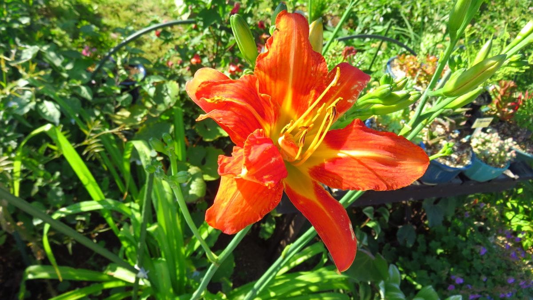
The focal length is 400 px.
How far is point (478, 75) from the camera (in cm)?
21.1
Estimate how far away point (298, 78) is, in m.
0.227
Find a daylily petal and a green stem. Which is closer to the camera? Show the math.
Daylily petal: pixel (365, 159), depth ≈ 21.4 cm
Green stem: pixel (295, 249), depth ≈ 30.1 cm
Compare the depths: 21.4 < 30.1
Closer to the camera: daylily petal
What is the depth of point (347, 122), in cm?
22.2
